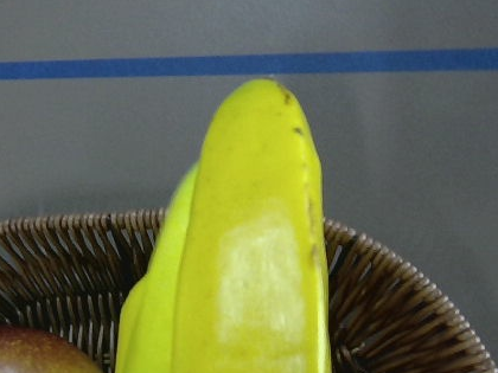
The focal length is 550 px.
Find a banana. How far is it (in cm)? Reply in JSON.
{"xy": [250, 370], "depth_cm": 12.1}
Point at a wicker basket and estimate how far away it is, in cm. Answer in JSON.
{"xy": [58, 272], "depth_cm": 27.9}
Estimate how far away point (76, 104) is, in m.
0.302
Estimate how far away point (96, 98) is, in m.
0.300
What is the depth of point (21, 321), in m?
0.293
